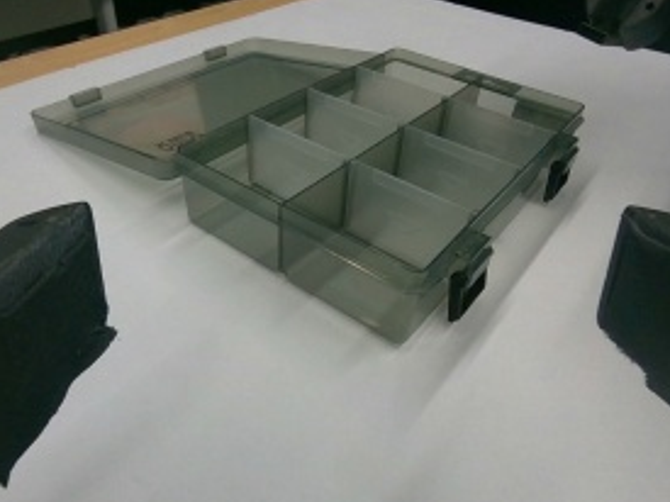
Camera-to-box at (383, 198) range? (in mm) Around 242 mm
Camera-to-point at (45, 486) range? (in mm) Around 160 mm
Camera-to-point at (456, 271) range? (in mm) Around 207 mm
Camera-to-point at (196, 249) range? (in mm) Around 251 mm
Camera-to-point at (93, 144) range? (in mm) Around 299 mm
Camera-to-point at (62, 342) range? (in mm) Around 78 mm
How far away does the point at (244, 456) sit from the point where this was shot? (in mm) Around 173 mm
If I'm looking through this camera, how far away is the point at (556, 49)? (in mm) Around 514 mm
